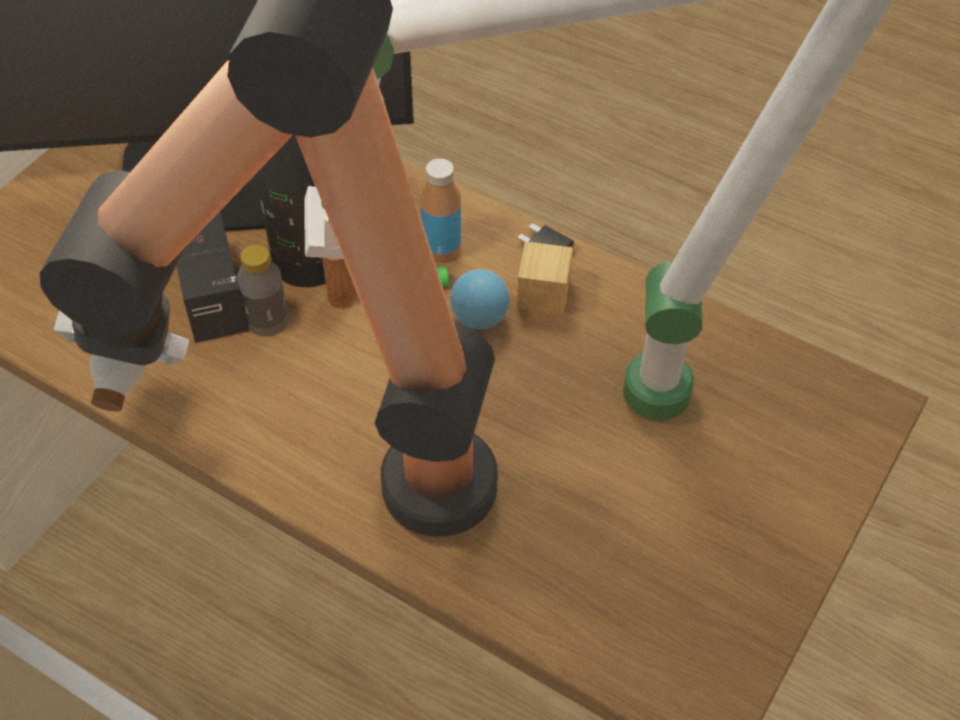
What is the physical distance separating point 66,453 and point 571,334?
1.037m

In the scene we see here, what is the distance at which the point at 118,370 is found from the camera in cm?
125.6

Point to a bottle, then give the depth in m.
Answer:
(262, 292), 1.419 m

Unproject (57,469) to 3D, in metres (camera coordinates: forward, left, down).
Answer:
(2.139, 0.690, 0.179)

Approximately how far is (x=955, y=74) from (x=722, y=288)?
0.859 m

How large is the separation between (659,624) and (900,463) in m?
1.159

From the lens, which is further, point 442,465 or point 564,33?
point 564,33

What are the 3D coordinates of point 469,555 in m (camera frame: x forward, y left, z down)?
(1.309, 0.010, 0.195)

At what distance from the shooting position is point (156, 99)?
1507 millimetres

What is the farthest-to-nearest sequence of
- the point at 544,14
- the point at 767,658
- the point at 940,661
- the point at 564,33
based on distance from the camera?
the point at 564,33
the point at 940,661
the point at 767,658
the point at 544,14

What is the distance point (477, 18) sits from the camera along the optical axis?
1.047 meters

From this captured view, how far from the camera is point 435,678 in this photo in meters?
2.031

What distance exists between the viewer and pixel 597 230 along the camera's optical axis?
2611 mm

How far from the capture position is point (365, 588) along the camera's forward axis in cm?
212.5

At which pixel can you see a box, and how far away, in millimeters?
(211, 285), 1424 millimeters

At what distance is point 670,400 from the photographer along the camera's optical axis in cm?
138.4

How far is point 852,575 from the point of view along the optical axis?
7.031ft

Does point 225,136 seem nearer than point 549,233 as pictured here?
Yes

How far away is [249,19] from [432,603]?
2.014 feet
